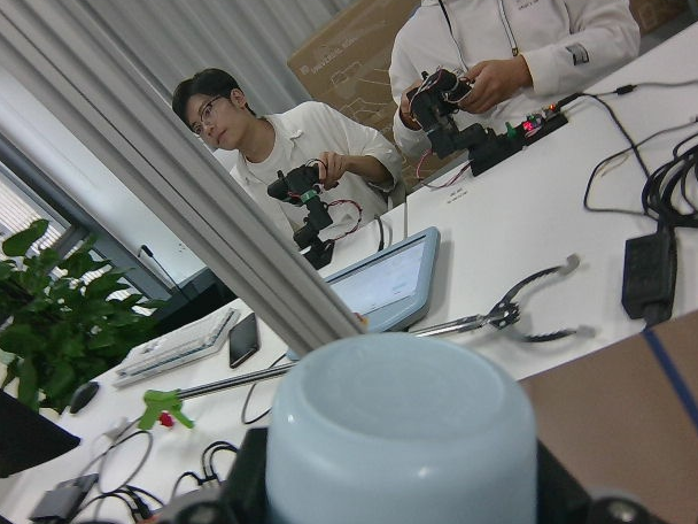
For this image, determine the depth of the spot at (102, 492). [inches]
The depth is 41.5in.
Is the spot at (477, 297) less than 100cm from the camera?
Yep
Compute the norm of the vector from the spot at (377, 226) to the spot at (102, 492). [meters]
Approximately 0.773m.
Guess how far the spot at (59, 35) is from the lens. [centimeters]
Its depth is about 35.1cm.
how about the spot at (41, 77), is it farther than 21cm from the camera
Yep
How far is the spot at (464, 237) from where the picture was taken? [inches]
I'd estimate 36.9in.
